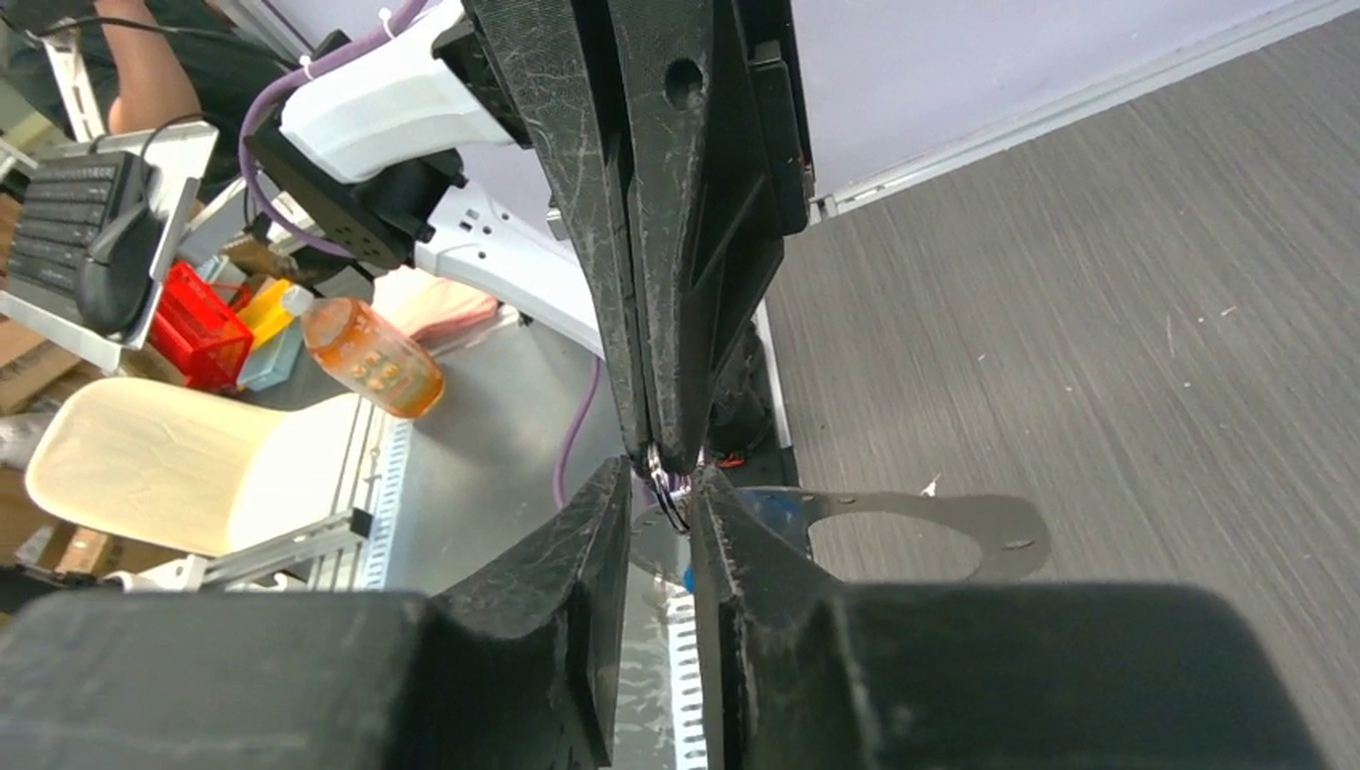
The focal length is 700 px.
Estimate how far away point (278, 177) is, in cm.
43.0
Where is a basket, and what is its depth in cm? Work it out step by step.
Location: (201, 337)
Endpoints: (167, 358), (228, 306)
Span in pixels = sqrt((228 - 167)^2 + (358 - 306)^2) = 80 px
Physical span: about 30.1 cm
Distance = focal length * physical span / span in pixels = 700 * 30.1 / 80 = 263.4 cm
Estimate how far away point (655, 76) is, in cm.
13.8
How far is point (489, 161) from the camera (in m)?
0.748
